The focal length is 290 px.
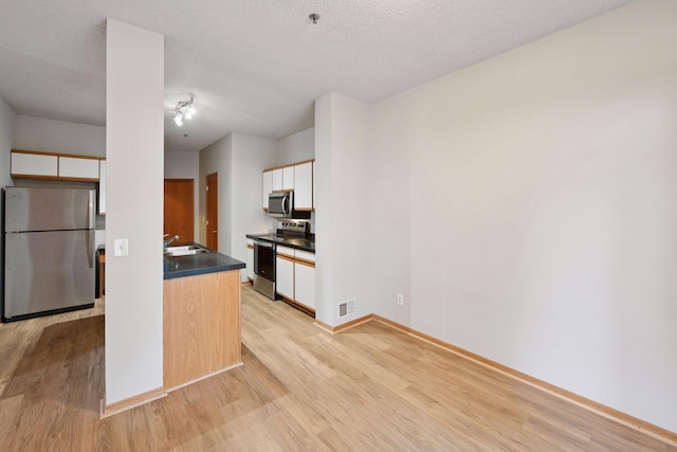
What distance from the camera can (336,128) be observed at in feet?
10.4

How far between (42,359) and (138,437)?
1.68 meters

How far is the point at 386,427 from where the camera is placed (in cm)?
181

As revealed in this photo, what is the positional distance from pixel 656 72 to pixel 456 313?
2140 millimetres

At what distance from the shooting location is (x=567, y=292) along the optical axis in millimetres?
2072

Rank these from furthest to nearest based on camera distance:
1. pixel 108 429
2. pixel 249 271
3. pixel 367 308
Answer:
1. pixel 249 271
2. pixel 367 308
3. pixel 108 429

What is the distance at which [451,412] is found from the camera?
1.94 meters

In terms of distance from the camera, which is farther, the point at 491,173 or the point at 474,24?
the point at 491,173

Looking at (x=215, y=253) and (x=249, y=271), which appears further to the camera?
(x=249, y=271)

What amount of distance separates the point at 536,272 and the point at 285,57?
2638 mm

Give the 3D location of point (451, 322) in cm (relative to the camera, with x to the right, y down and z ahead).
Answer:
(106, 91, 275)

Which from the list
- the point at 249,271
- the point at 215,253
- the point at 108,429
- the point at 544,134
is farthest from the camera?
the point at 249,271

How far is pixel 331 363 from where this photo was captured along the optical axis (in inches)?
100

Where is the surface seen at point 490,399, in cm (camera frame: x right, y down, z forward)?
(108, 123, 206)

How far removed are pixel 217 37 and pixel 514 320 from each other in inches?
124

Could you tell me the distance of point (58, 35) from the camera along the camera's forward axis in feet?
6.93

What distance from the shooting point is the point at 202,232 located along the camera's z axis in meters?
6.21

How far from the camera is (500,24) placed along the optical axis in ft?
6.55

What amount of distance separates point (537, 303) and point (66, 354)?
407cm

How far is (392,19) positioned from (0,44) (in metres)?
2.97

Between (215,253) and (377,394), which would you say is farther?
(215,253)

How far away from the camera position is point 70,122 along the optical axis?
421 cm

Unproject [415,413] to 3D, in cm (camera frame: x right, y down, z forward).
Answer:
(51, 124, 193)
